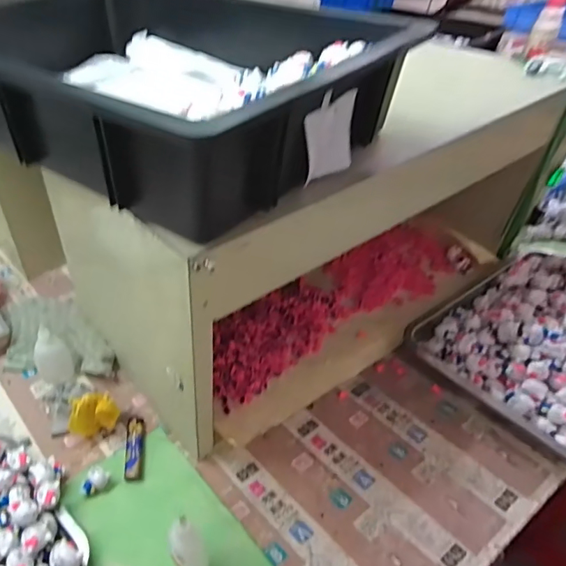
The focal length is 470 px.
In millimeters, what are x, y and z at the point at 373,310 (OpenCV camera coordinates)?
(126, 48, 733)

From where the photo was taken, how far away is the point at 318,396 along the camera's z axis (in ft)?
1.955

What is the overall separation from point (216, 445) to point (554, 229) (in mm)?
731

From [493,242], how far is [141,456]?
0.631m

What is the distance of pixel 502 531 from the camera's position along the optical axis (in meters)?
0.491

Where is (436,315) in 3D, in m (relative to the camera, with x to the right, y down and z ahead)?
(0.203, 0.052, 0.701)

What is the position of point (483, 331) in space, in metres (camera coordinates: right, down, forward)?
(0.250, 0.071, 0.662)

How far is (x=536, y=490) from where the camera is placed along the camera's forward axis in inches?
21.03

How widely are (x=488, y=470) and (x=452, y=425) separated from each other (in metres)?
0.063

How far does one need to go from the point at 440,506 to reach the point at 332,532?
0.402ft

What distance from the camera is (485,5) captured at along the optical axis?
2.441 meters

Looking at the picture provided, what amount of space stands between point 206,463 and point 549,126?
23.86 inches

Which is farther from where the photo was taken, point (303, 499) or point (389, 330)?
point (389, 330)

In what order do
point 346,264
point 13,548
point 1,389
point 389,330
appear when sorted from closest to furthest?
point 13,548 < point 1,389 < point 389,330 < point 346,264

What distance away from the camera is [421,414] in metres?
0.604

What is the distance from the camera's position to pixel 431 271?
817 mm

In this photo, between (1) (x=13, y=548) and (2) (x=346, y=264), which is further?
(2) (x=346, y=264)

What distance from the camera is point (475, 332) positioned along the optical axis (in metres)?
0.661

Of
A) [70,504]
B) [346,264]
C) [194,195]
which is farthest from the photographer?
[346,264]

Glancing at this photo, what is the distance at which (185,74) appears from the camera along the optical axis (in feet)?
2.018

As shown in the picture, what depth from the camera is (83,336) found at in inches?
23.81

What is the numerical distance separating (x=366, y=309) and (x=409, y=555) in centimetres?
35.4

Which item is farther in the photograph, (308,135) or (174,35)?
(174,35)
